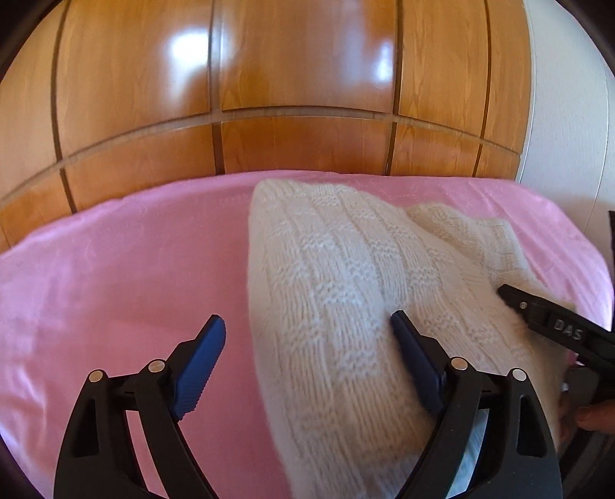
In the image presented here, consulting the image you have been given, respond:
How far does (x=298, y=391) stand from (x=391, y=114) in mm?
584

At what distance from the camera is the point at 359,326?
104 mm

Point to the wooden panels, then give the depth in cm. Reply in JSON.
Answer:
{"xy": [300, 69], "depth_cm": 35.7}

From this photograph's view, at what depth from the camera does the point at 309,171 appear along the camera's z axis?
0.477 metres

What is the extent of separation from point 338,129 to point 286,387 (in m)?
0.506

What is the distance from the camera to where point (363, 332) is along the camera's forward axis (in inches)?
4.02

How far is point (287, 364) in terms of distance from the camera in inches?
3.73

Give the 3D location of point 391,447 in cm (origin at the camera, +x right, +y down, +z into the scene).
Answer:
(3.2, 7.4, 6.6)

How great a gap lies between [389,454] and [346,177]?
17.69 inches

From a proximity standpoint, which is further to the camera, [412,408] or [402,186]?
[402,186]

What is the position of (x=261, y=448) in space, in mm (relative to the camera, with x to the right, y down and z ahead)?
(-28, 113, 104)

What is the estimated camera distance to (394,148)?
1.705 ft

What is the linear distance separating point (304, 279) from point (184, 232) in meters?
0.215

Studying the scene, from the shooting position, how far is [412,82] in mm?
415

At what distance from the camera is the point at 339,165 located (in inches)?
20.05

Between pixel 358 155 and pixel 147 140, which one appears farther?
pixel 358 155

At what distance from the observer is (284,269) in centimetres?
12.6

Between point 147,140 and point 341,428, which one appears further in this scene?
point 147,140
